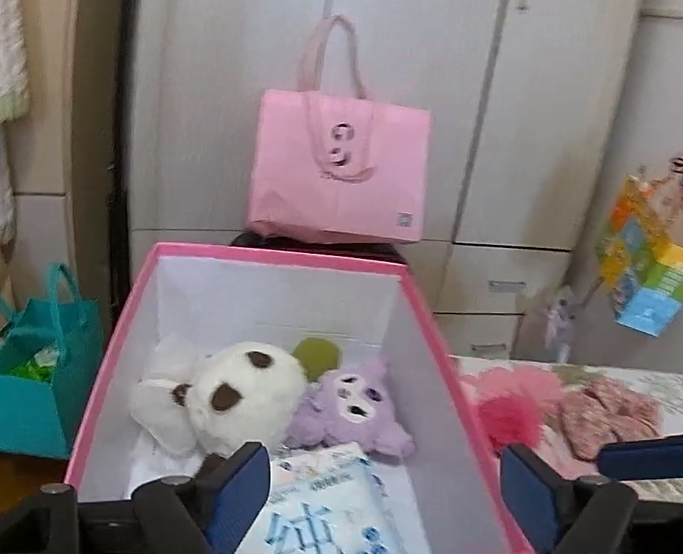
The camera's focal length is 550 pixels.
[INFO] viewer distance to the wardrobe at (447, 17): 99 centimetres
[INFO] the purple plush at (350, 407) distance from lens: 39 centimetres
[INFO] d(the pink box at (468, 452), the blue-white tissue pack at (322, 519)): 9 centimetres
